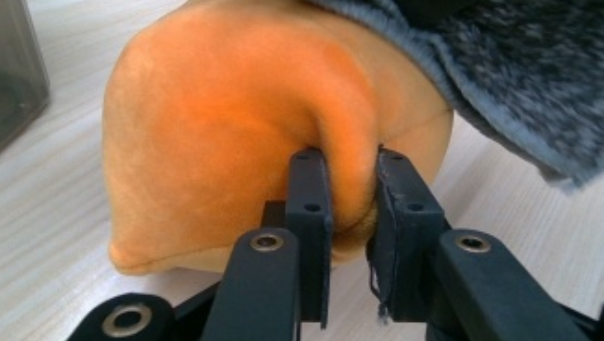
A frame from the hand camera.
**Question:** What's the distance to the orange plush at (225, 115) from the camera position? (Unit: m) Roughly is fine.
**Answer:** 0.10 m

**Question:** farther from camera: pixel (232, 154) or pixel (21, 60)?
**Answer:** pixel (21, 60)

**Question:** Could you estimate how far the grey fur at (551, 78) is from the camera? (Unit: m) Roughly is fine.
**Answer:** 0.11 m

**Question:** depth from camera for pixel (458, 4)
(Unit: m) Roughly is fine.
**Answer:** 0.10 m

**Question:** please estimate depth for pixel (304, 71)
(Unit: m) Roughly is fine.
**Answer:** 0.09 m

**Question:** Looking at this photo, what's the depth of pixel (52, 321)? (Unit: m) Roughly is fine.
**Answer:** 0.16 m

